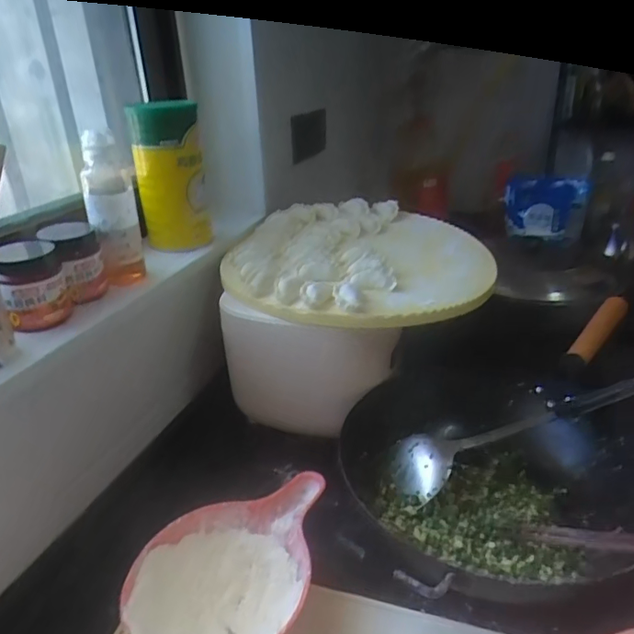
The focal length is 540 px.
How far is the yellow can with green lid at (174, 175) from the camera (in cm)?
78.6
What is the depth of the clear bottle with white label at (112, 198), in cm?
68.2
